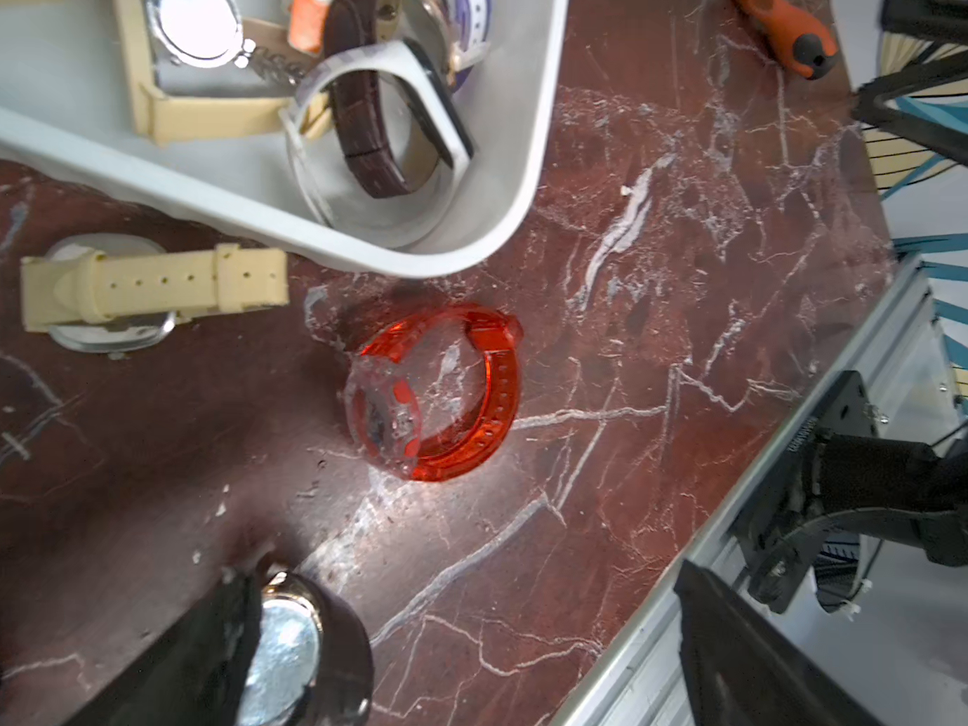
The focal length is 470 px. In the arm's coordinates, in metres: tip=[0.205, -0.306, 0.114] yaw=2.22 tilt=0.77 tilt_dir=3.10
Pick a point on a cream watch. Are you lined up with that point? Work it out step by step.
Cream watch: pixel (152, 288)
Going straight down, the gripper lands at: (326, 486)
Error right in the picture ≈ -0.058 m
Error up in the picture ≈ 0.062 m
Picture right, in the arm's axes = (cos(yaw), sin(yaw)) = (cos(2.22), sin(2.22)) = (-0.605, 0.797)
Picture up, in the arm's axes = (-sin(yaw), cos(yaw)) = (-0.797, -0.605)
Move = error right × picture right + error up × picture up = -0.058 × (-0.605, 0.797) + 0.062 × (-0.797, -0.605) = (-0.014, -0.084) m
Target = tip + move = (0.205, -0.306) + (-0.014, -0.084) = (0.191, -0.390) m
Distance to move = √((-0.014)² + (-0.084)²) = 0.085 m
Lined up (within 0.02 m)? 0.085 ≥ 0.02, so no
